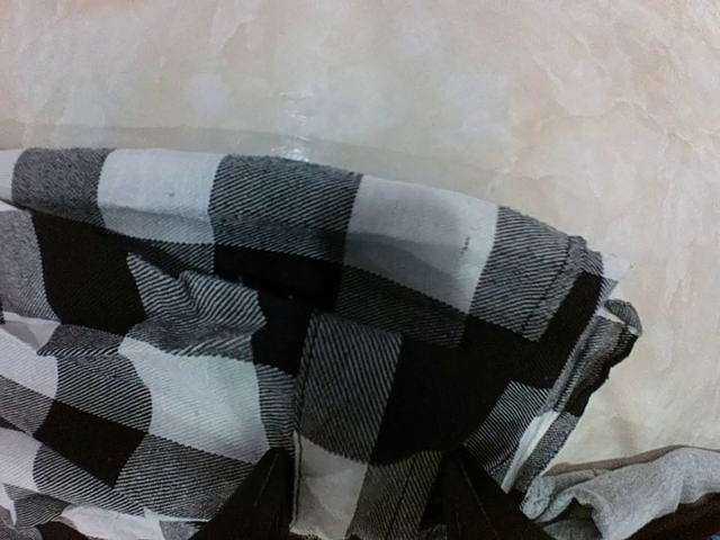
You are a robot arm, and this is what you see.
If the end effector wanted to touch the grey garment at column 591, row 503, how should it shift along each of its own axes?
Right 82 millimetres; down 35 millimetres; back 4 millimetres

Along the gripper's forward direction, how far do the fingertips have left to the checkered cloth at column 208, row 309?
18 millimetres

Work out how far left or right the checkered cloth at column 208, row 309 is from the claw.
Left 41 millimetres

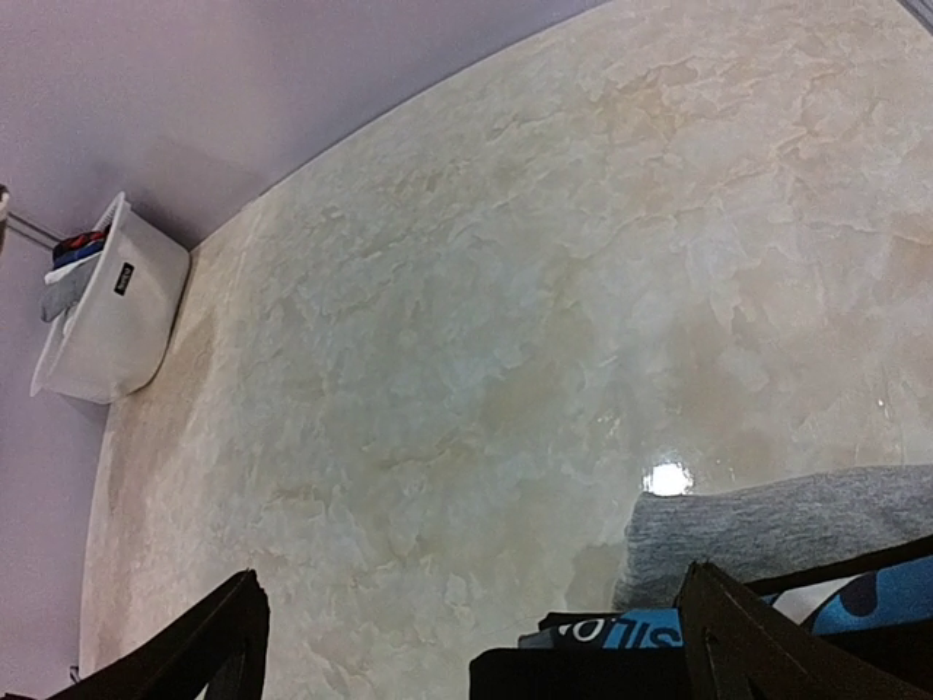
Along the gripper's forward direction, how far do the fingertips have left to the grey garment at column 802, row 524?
39 millimetres

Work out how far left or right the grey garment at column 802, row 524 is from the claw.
Right 117 millimetres

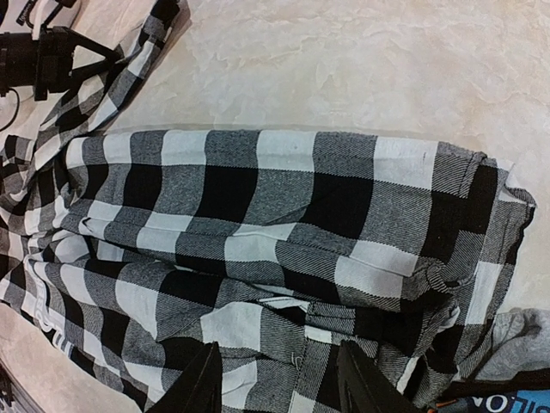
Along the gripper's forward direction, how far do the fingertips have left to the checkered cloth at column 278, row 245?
84 millimetres

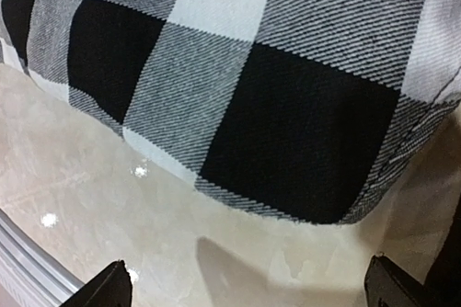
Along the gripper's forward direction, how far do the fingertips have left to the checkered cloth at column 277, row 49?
16 millimetres

